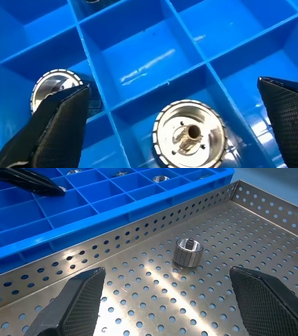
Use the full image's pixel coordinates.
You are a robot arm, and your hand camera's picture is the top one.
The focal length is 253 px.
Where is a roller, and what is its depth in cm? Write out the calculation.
Location: (189, 139)
Edges: (152, 138), (226, 138)
Size in the image = 226 - 152 = 74 px
Real size: about 3.5 cm
Depth = focal length * real size / size in the image = 253 * 3.5 / 74 = 12.0 cm
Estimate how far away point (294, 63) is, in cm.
14.4
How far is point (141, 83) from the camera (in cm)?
16.0
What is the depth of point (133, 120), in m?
0.14
